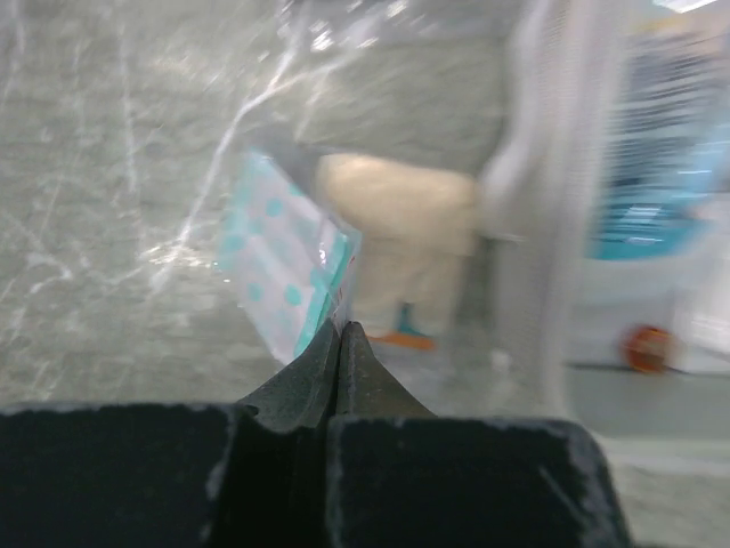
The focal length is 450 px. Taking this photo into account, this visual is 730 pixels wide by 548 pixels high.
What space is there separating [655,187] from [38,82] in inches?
11.33

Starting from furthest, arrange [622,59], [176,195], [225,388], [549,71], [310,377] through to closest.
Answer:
[225,388], [176,195], [549,71], [622,59], [310,377]

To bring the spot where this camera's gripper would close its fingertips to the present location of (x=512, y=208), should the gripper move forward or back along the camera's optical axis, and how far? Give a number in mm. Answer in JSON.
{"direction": "forward", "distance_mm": 22}

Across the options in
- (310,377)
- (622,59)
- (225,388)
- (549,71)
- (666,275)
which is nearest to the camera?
(310,377)

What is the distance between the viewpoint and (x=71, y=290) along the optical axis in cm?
23.7

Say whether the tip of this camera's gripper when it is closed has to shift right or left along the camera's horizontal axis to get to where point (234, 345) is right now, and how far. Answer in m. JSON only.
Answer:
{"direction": "left", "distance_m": 0.066}

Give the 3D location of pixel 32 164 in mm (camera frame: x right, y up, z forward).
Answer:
(-166, 56, 221)

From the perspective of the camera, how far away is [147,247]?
0.763 feet

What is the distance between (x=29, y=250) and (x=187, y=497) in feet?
0.85

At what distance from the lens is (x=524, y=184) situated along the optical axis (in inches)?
6.67

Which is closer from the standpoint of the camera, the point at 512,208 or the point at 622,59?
the point at 622,59

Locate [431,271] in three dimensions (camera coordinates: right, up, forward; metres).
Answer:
(0.037, 0.003, 0.240)

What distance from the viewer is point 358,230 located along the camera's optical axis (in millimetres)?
233

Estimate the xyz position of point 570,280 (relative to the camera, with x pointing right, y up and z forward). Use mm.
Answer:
(73, -1, 157)

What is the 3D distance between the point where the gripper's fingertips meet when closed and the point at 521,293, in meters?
0.09

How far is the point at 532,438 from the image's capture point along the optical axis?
3.3cm

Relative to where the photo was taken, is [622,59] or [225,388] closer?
[622,59]

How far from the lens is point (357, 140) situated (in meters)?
0.22

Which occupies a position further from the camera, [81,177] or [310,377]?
[81,177]

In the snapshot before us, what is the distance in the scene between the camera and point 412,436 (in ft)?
0.11

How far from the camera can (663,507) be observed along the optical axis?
282 mm

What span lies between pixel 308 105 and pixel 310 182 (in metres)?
0.04

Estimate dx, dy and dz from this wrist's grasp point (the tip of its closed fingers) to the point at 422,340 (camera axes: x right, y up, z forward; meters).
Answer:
(0.039, -0.018, 0.100)

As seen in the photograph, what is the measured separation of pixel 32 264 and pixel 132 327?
0.06 meters

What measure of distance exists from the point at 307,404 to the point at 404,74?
18.5cm

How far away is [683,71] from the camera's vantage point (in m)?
0.18
